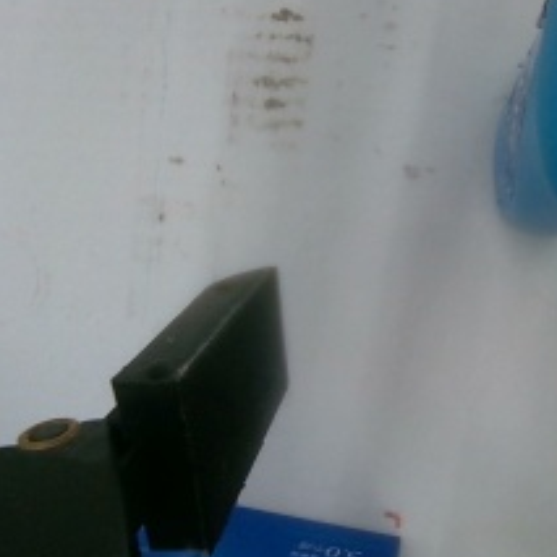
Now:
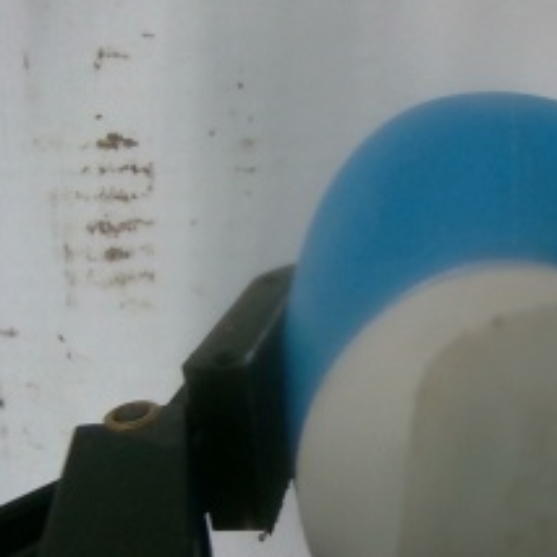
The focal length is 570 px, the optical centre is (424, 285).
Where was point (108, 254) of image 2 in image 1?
[267, 104]
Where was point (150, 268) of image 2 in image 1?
[299, 117]
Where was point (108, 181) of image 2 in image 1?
[276, 46]
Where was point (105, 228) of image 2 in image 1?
[268, 83]
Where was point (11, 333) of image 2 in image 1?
[178, 161]
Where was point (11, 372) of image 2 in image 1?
[173, 193]
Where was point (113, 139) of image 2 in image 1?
[285, 14]
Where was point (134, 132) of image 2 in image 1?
[302, 9]
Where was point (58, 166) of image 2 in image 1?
[238, 30]
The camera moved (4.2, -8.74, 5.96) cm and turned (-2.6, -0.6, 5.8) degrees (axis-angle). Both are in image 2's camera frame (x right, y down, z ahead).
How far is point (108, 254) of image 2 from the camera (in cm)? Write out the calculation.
Match in image 1: (267, 104)
Lens distortion: small
With the camera's turn undone = (267, 104) rotated by (2.6, 0.6, -5.8) degrees = (252, 93)
Parallax in y = 93 - 254 = -161 px
Pixels from centre = 93 - 285 = -192 px
Depth = (focal length * move down - pixels from centre * move ahead) / parallax = (570 * (-8.74) - (-192) * 5.96) / (-161) = (-4981.8 - (-1144.32)) / (-161) = -3837.48 / (-161) = 23.8 cm
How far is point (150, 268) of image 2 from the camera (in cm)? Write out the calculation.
Match in image 1: (299, 117)
Lens distortion: small
With the camera's turn undone = (299, 117) rotated by (2.6, 0.6, -5.8) degrees = (286, 102)
Parallax in y = 102 - 268 = -166 px
Pixels from centre = 102 - 285 = -183 px
Depth = (focal length * move down - pixels from centre * move ahead) / parallax = (570 * (-8.74) - (-183) * 5.96) / (-166) = (-4981.8 - (-1090.68)) / (-166) = -3891.12 / (-166) = 23.4 cm
